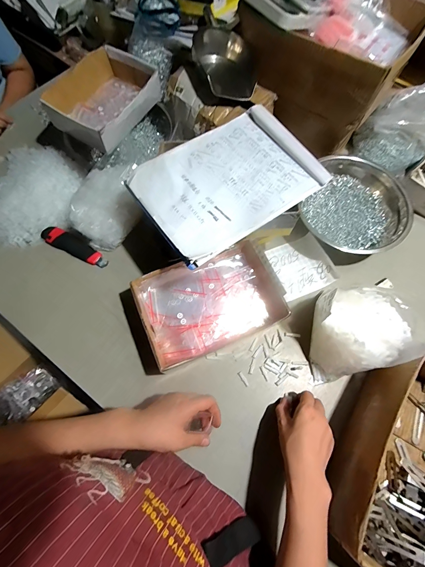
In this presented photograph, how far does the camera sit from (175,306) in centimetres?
50.4

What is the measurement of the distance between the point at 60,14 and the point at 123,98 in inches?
20.70

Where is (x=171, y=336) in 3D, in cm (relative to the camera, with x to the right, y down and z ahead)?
(-7.6, 9.7, 49.0)

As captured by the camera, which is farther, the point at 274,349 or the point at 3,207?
the point at 3,207

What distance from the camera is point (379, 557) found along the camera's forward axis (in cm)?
38.7

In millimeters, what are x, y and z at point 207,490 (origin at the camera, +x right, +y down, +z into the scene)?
(-6, 283, 366)

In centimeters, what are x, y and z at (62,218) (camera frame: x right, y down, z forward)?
(-33.3, -14.4, 59.4)

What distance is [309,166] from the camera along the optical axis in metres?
0.48

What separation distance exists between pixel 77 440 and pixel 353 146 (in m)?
0.87

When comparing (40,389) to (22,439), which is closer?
(22,439)

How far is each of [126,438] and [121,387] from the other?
0.14 m

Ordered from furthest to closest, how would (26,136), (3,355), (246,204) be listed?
(26,136) > (3,355) > (246,204)

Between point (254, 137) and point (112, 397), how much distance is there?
55.2 cm

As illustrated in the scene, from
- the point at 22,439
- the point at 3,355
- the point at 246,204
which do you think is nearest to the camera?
the point at 22,439

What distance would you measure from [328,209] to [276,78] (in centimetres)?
30.7

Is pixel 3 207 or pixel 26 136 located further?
pixel 26 136

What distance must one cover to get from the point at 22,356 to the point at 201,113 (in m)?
0.71

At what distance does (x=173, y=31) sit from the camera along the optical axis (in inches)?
25.54

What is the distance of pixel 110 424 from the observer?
1.222 feet

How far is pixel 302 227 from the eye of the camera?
2.016 ft

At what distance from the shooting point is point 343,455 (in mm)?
447

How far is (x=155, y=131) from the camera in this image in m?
0.67

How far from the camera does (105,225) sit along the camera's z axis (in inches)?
21.78
